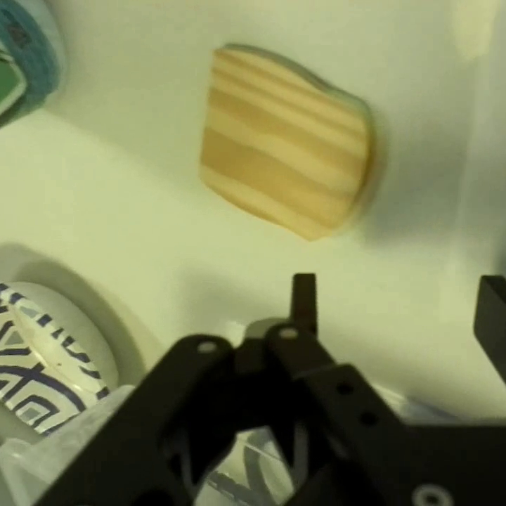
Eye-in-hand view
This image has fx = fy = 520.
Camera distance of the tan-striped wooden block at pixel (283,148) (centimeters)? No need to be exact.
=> Its depth is about 20 centimeters.
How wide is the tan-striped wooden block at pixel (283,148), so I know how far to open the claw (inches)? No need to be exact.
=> Looks like 3 inches.
